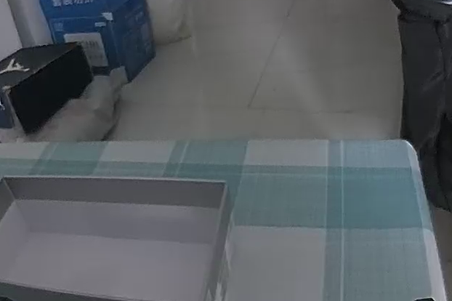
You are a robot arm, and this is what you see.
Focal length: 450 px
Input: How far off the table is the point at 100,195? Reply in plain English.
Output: Its height is 1.8 inches.
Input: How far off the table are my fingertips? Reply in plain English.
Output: The tips are 5.5 inches up.
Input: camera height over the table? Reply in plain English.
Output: It's 9.8 inches up.
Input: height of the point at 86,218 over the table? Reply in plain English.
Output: Its height is 0.8 inches.
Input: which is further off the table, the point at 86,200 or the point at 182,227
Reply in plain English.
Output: It's the point at 86,200.
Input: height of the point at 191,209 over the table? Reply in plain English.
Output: Its height is 1.4 inches.
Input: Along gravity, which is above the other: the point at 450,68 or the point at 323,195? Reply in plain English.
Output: The point at 450,68 is higher.
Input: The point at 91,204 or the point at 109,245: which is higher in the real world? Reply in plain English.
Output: The point at 91,204 is higher.
